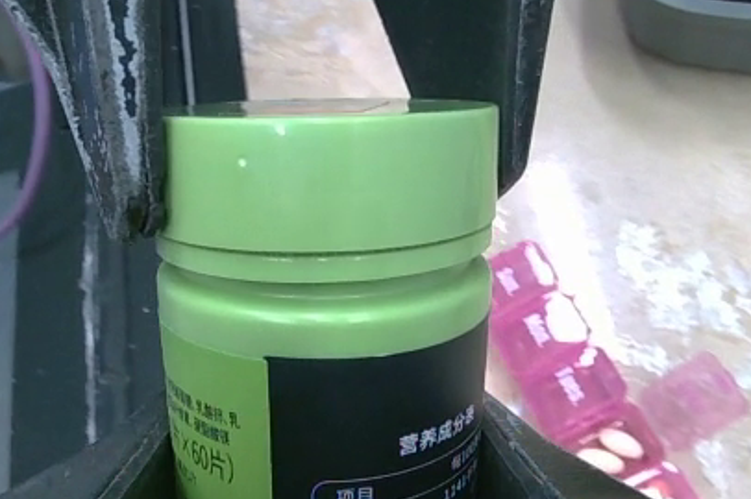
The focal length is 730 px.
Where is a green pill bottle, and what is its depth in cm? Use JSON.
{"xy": [324, 279], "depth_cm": 8.4}
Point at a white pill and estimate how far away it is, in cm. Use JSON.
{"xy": [615, 440], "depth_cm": 31.1}
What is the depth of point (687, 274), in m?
0.337
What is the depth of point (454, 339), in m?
0.094
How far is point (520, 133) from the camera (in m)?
0.107
